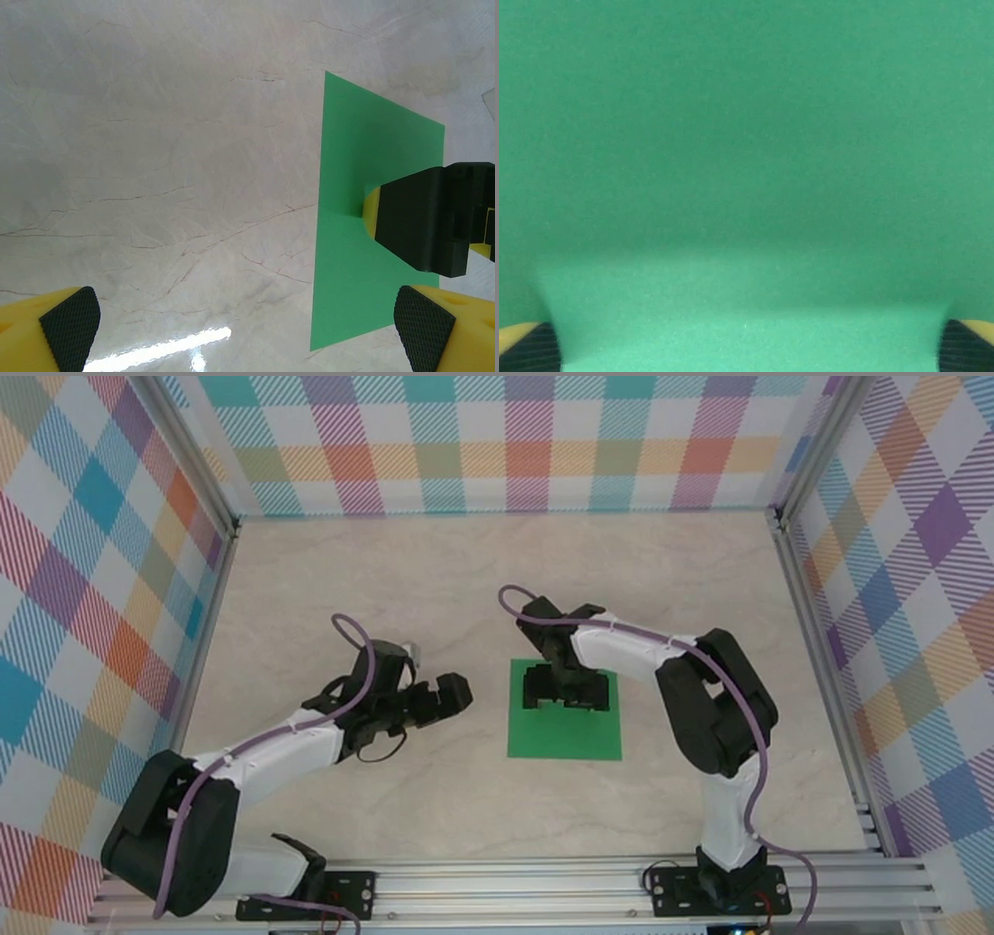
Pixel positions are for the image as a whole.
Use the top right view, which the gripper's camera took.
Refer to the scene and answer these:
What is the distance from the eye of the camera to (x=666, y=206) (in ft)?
0.265

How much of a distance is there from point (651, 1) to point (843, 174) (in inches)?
1.75

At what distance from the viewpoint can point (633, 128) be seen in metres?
0.075

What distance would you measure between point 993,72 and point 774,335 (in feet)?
0.218

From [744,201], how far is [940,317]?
5.1cm

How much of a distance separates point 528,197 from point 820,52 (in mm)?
59

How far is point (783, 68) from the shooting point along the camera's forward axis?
72mm

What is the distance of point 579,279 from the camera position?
0.087 m

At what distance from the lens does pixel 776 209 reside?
81 mm

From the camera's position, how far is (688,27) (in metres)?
0.069

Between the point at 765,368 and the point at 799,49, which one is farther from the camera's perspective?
the point at 765,368

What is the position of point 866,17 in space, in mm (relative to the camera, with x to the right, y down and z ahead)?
(19, -27, 69)

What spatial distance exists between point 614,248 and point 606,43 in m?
0.039

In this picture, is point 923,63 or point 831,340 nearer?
point 923,63

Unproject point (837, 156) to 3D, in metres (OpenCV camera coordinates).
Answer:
(0.017, -0.005, 0.078)

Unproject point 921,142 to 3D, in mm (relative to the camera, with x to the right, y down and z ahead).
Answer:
(32, -8, 77)

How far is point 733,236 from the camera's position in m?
0.084

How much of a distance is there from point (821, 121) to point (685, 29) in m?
0.028

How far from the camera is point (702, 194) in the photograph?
0.080m

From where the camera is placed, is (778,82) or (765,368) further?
(765,368)

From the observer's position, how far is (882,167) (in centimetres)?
7.9
